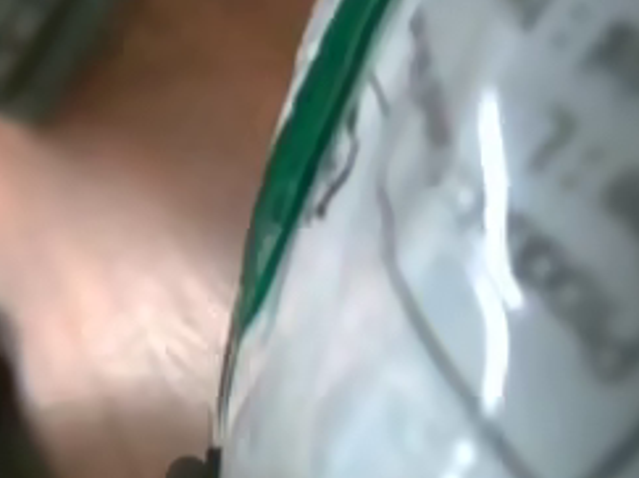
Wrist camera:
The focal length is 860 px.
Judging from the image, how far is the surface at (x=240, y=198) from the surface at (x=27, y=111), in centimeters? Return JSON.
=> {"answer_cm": 24.4}
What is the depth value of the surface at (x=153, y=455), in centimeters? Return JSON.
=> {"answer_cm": 41.8}
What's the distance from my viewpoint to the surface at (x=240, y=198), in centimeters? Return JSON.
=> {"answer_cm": 44.3}
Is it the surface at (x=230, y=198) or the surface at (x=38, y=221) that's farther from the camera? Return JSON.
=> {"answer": "surface at (x=38, y=221)"}
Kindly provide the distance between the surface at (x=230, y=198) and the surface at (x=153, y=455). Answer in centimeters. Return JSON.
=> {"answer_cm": 13.5}
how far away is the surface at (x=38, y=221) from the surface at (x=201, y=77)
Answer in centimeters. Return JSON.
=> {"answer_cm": 15.5}
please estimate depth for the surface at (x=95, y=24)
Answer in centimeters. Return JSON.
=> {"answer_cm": 59.3}
